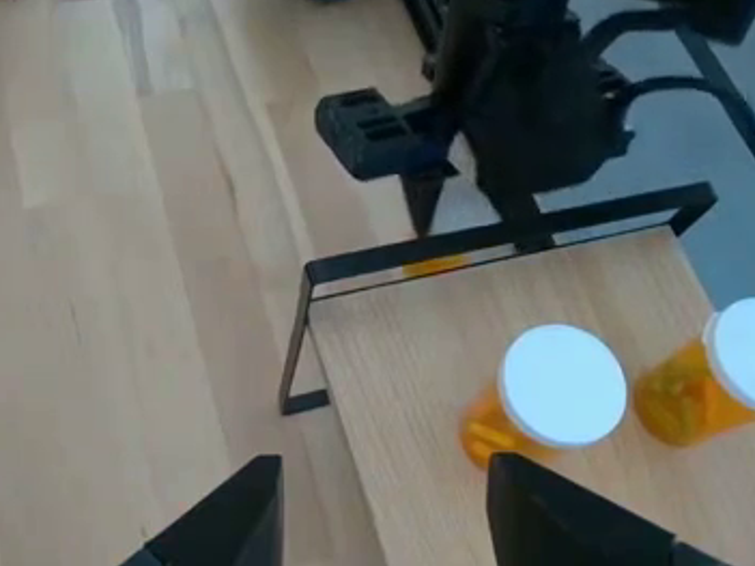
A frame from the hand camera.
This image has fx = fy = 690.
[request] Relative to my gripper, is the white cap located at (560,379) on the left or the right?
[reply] right
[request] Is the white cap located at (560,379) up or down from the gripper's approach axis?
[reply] down
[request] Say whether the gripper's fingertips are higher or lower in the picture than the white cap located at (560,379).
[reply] lower
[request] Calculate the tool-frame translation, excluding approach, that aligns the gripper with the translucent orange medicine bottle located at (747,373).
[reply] right by 14.6 cm and down by 3.7 cm
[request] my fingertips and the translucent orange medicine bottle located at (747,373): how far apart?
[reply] 21.0 cm
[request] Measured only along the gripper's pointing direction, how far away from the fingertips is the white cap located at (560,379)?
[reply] 13.4 cm
